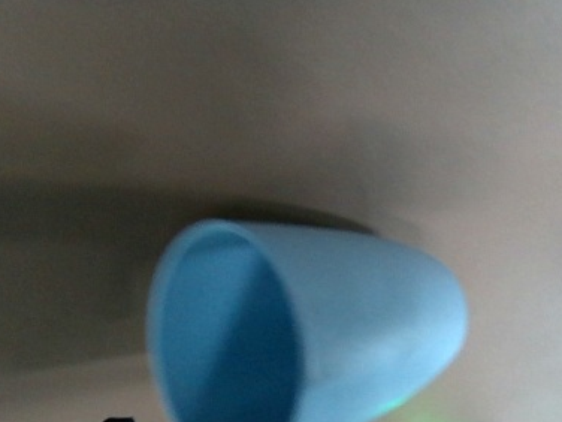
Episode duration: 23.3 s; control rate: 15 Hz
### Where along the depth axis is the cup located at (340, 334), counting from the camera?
Maybe 6.4 in.

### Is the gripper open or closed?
It can't be told, because the gripper's fingers can't be clearly seen in this view.

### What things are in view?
A light blue cup on its side, a plain greyish-brown surface and a small dark shape at the bottom edge.

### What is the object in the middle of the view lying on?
A plain greyish-brown surface

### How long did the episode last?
23.3 s

